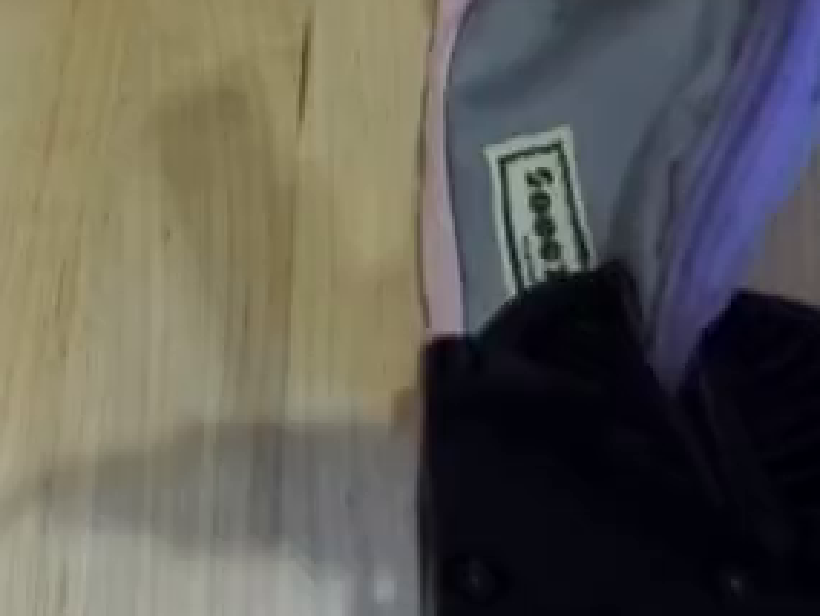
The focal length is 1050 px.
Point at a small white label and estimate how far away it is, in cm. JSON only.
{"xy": [536, 217], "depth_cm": 20.6}
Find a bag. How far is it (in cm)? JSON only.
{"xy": [643, 82], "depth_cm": 21.0}
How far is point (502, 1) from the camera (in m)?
0.226
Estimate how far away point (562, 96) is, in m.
0.215
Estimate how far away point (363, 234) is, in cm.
27.4
